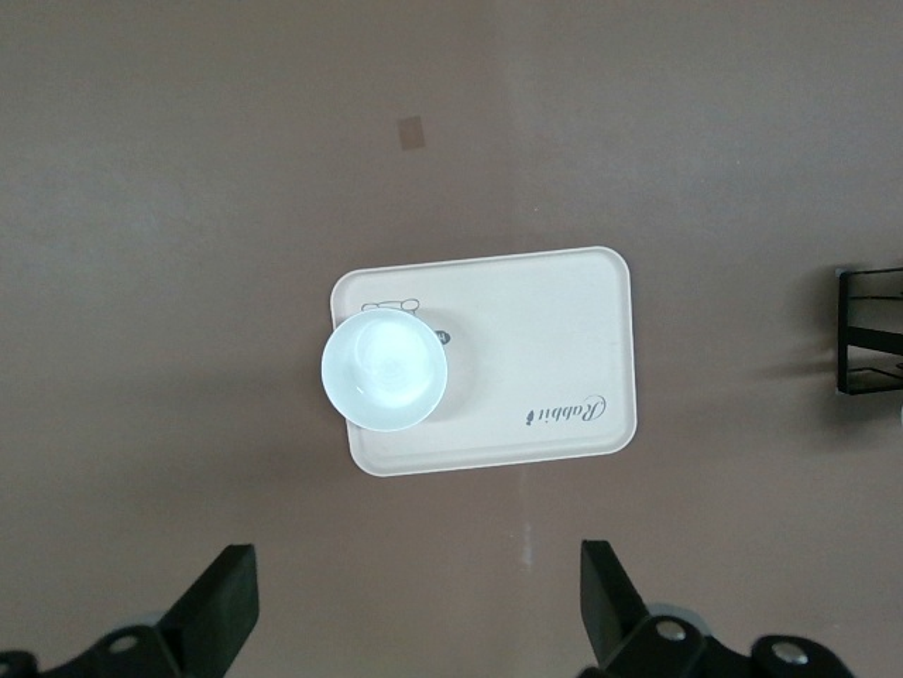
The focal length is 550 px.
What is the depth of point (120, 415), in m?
0.579
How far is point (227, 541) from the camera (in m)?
0.602
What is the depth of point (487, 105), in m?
0.536
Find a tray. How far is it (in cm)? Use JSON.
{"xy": [565, 353], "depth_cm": 57.5}
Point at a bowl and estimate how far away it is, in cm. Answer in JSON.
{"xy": [384, 370], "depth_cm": 56.0}
